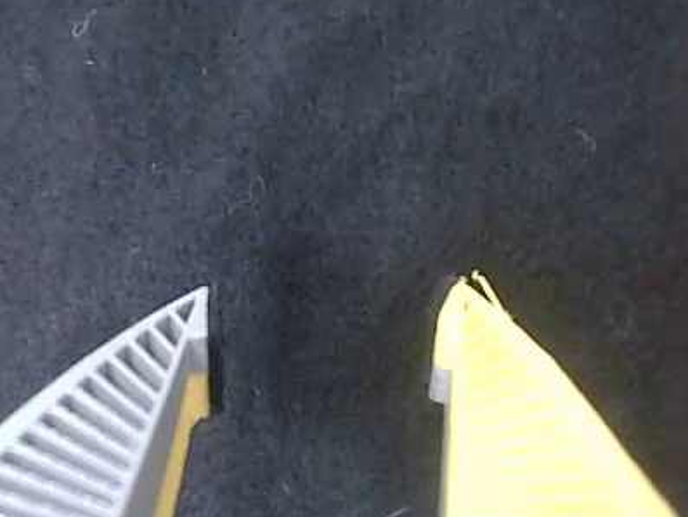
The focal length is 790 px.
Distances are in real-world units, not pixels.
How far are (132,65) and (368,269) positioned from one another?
2.20 inches

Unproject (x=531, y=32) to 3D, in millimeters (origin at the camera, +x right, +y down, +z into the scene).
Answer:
(32, -38, 135)

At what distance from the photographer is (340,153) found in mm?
138

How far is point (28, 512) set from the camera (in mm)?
82

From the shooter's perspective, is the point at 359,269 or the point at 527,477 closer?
the point at 527,477

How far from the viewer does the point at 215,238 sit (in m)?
0.14

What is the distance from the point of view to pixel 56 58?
0.14 m

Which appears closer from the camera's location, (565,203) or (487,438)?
(487,438)

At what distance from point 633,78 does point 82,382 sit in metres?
0.10

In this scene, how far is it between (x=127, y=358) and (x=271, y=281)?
0.04 meters

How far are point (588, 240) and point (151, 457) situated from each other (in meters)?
0.08

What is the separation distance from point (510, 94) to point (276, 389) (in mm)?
66

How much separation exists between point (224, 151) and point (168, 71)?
0.02m

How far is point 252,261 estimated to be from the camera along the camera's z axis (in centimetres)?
14.0

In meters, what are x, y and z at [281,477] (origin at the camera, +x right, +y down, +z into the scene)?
(-0.011, 0.039, 0.145)

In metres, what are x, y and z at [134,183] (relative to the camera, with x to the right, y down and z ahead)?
(-0.038, -0.013, 0.139)

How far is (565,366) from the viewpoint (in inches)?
5.59

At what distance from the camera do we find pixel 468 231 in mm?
139

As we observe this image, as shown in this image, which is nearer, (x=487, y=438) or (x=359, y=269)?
(x=487, y=438)

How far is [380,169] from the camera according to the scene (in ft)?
0.45

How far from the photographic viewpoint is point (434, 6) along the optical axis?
5.31 inches
